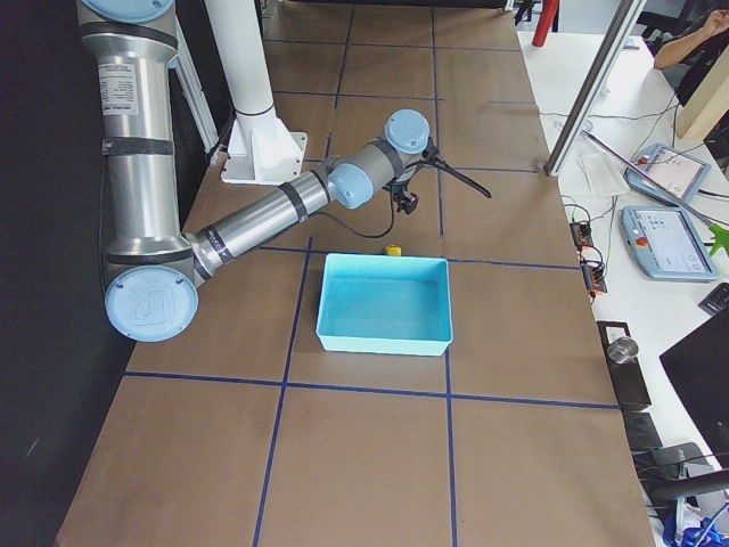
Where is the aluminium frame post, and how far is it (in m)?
(624, 18), 1.021 m
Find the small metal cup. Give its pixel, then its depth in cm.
(621, 350), 108.3 cm
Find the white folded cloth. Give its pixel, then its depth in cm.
(597, 173), 159.2 cm
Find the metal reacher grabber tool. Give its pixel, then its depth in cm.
(718, 234), 133.4 cm
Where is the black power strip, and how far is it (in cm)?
(595, 283), 127.6 cm
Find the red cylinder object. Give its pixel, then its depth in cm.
(546, 17), 201.6 cm
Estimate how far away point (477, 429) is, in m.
0.963
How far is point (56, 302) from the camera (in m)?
0.904
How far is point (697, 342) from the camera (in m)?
0.905
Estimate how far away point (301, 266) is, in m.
1.224
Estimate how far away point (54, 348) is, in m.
0.918
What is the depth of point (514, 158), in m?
1.498
